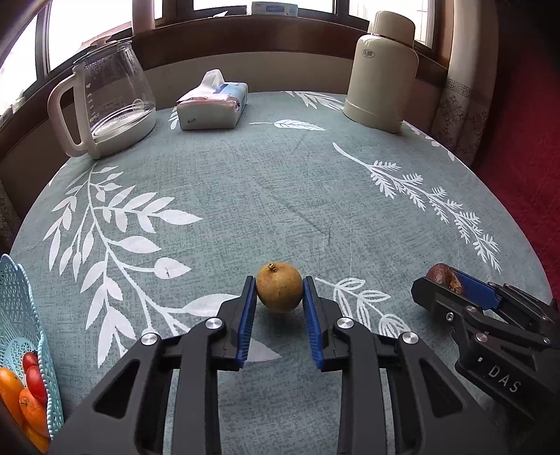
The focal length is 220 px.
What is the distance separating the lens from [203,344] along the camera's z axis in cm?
6.8

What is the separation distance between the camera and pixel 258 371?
103 mm

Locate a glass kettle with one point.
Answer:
(111,102)

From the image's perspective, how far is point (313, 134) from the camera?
0.278 m

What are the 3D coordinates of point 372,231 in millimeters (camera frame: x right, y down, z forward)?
(82, 1, 174)

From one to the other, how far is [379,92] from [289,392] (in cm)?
42.5

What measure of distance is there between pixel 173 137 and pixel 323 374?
1.093 feet

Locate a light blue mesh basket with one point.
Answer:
[18, 308]

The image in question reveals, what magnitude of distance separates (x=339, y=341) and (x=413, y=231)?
15.2cm

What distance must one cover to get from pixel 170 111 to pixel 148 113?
0.088 metres

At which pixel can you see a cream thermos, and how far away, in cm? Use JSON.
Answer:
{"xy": [381, 77], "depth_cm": 27.2}

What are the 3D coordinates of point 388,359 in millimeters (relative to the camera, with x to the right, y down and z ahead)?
(43, 50, 64)

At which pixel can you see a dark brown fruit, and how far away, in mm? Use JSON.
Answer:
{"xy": [442, 276], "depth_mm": 113}

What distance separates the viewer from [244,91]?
0.325m

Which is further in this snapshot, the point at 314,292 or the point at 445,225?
the point at 445,225

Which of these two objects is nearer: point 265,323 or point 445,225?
point 265,323

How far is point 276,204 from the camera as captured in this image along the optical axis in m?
0.188

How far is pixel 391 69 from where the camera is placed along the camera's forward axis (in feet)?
0.827

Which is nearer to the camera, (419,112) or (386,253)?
(386,253)

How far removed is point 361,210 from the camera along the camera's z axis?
18.9 centimetres

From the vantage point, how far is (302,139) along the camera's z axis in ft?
0.879

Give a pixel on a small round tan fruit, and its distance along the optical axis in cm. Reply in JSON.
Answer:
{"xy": [280, 294], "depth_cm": 10.9}

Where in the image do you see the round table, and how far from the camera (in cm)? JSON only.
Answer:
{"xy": [280, 192], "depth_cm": 19.8}
